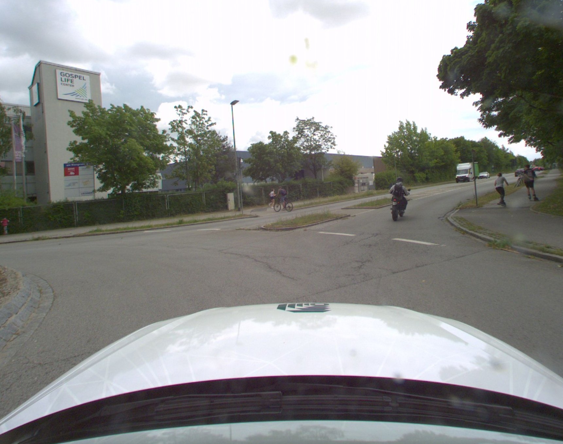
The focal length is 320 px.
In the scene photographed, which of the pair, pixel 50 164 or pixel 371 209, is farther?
pixel 50 164

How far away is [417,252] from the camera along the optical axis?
6.91m

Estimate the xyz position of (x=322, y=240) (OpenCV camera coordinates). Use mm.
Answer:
(1205, 496, 9271)

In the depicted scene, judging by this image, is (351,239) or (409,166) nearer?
(351,239)

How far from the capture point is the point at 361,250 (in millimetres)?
7481

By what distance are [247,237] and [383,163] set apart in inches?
2354

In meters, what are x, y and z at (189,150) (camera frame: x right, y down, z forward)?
(-7.64, -5.93, 26.42)

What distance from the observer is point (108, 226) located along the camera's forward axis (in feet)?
67.8

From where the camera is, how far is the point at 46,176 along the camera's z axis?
3556 cm

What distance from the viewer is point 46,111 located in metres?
34.5

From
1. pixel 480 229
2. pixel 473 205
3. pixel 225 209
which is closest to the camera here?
pixel 480 229

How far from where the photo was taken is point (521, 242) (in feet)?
21.5

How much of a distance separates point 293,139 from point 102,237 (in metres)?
21.1

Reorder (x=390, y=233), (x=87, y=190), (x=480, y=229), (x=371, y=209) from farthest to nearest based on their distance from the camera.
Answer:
(x=87, y=190) > (x=371, y=209) > (x=390, y=233) > (x=480, y=229)

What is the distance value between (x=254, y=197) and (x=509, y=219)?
2225 cm

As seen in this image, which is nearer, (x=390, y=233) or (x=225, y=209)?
(x=390, y=233)

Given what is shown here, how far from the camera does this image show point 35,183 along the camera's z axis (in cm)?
3868

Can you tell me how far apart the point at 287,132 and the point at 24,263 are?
26.7 metres

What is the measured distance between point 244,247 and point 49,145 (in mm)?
36211

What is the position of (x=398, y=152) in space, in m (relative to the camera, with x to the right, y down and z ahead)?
(21.09, -12.29, 54.99)

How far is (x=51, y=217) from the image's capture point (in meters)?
22.1

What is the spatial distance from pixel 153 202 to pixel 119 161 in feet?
13.4

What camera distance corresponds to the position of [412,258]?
635cm
